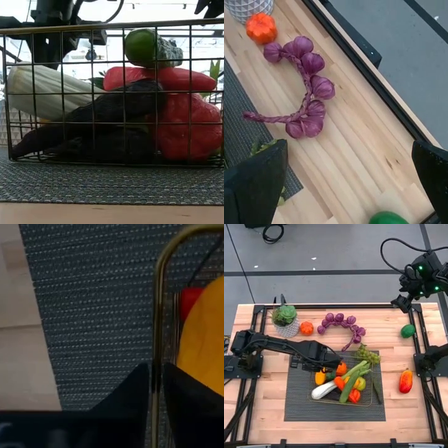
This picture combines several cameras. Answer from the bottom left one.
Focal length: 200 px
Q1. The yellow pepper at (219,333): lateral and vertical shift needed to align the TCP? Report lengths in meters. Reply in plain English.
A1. The alignment correction needed for the yellow pepper at (219,333) in the tool frame is 0.036 meters to the right and 0.018 meters up.

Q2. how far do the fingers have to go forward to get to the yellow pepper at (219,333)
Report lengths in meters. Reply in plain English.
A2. The forward distance from the fingertips along the gripper's pointing direction to the yellow pepper at (219,333) is 0.013 meters.

